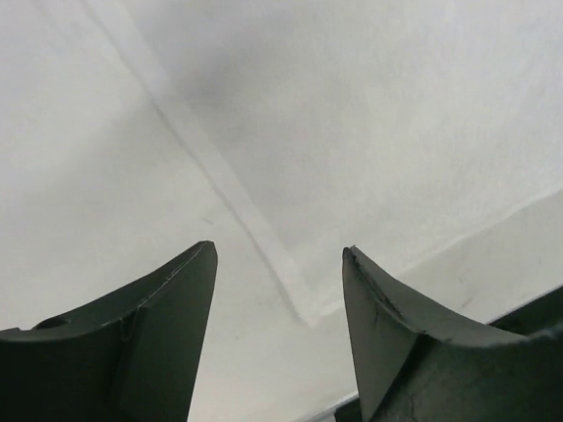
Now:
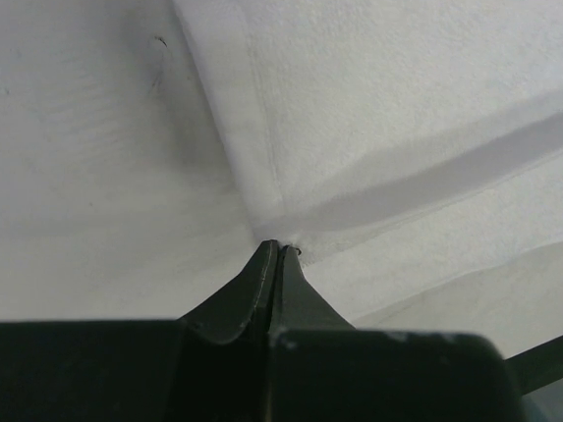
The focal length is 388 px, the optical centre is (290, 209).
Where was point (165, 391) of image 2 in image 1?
on the gripper
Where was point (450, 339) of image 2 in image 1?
on the gripper
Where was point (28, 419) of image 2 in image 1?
on the gripper
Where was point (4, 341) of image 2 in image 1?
on the gripper
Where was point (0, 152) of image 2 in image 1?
out of view
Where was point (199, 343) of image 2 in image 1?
on the gripper
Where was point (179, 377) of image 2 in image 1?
on the gripper
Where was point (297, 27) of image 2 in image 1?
out of view
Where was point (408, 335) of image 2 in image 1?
on the gripper
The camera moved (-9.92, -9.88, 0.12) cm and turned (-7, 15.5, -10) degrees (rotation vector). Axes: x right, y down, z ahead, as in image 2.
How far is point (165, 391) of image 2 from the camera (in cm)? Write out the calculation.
Match in image 1: it moves with the camera, so can't triangulate
Estimated depth ≈ 3.2 cm
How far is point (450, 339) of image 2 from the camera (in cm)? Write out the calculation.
Match in image 1: it moves with the camera, so can't triangulate
Estimated depth ≈ 3.2 cm
